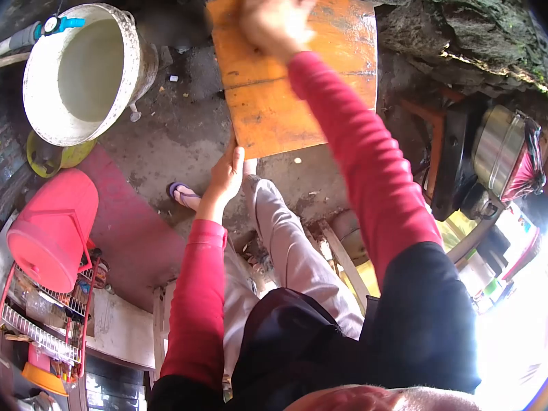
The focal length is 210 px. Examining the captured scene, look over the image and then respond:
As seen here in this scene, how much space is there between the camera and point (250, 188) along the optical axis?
2.590ft

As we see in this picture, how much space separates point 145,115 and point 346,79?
0.69 meters

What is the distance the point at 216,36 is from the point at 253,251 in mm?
1056

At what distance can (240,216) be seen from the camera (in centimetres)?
109.2

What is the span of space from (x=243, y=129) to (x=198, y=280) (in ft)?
0.89

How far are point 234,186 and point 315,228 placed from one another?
0.97 m

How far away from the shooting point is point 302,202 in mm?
1143

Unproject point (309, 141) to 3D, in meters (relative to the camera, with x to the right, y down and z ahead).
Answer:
(0.072, -0.127, 0.407)

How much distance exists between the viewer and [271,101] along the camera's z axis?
1.101ft

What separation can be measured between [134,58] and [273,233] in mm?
560

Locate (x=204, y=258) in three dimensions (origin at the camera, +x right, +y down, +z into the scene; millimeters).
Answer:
(-112, 88, 325)

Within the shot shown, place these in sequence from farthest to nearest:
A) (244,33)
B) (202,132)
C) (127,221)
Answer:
1. (127,221)
2. (202,132)
3. (244,33)

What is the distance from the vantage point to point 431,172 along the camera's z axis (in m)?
0.84

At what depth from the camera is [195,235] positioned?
1.148 ft

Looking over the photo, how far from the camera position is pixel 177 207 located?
906mm

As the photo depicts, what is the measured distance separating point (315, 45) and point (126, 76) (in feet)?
1.10

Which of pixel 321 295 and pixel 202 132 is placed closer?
pixel 321 295

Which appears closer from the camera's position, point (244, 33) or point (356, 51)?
point (244, 33)

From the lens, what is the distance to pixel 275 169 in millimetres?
973

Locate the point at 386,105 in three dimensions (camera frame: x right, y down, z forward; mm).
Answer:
(571, -496, 865)

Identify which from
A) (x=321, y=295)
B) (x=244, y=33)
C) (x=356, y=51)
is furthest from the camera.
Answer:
(x=321, y=295)

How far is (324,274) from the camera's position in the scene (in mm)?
499

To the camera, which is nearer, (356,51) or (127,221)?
(356,51)
